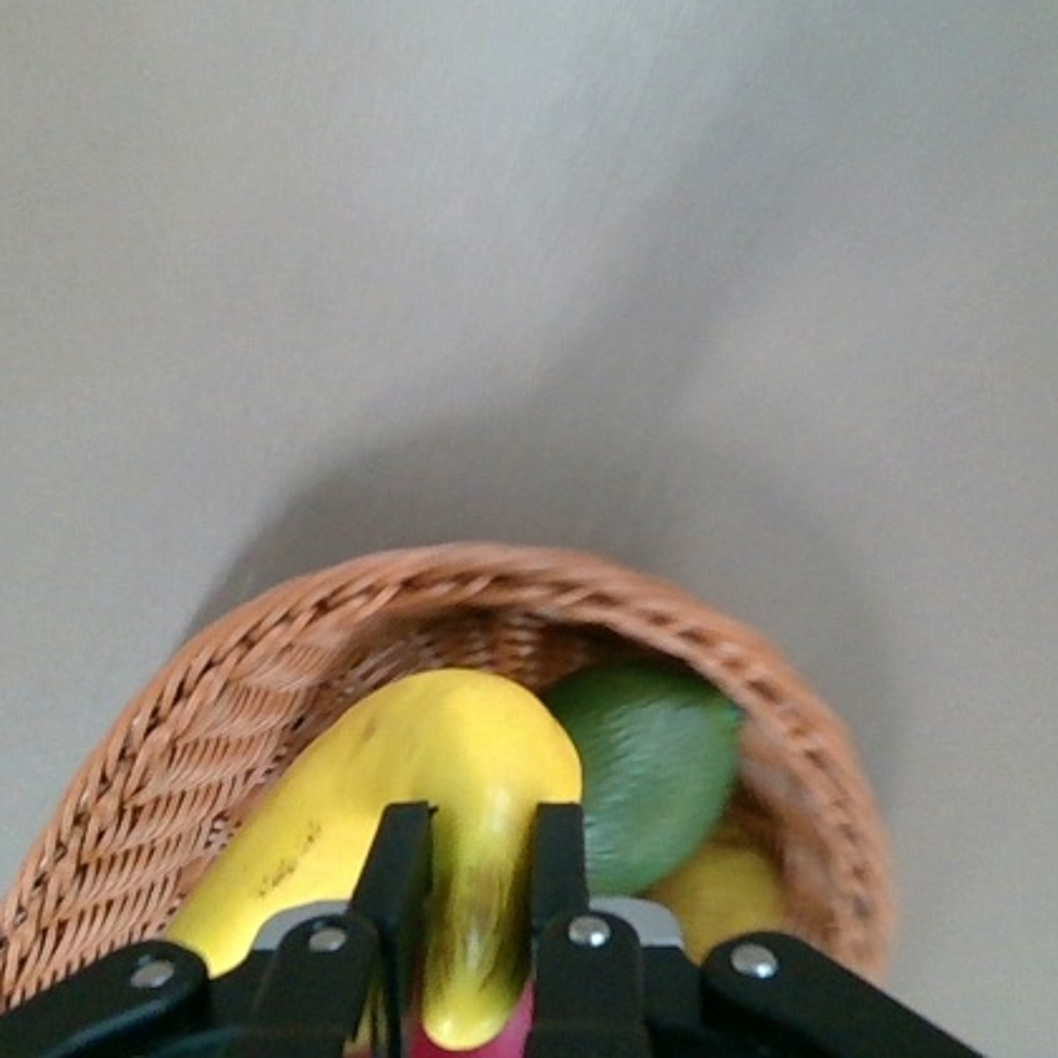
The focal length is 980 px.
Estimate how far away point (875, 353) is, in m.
0.323
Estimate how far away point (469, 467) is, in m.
0.325
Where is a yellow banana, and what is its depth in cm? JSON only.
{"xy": [464, 741], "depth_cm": 16.4}
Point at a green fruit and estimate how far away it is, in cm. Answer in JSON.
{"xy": [653, 729], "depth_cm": 26.6}
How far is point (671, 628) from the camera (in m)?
0.264
